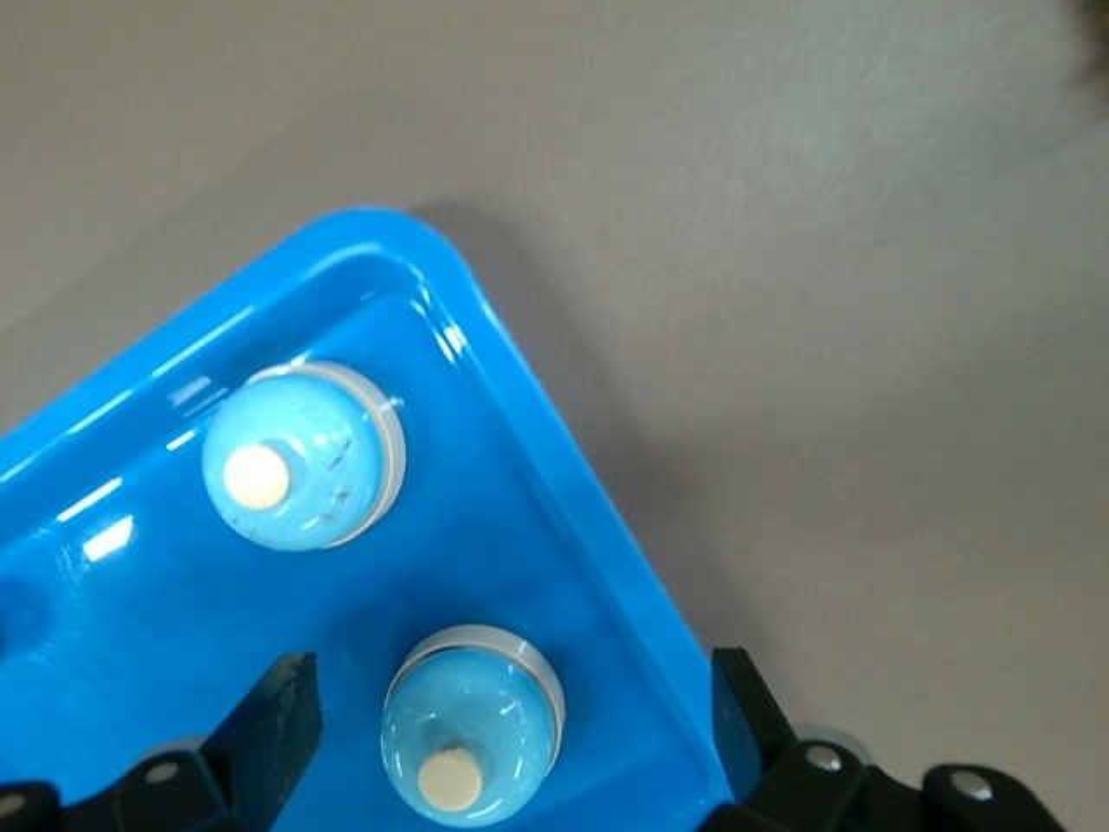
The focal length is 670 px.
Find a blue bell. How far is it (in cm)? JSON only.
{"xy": [470, 718], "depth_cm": 21.0}
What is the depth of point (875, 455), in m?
0.23
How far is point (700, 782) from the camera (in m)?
0.23
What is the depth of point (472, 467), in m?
0.24
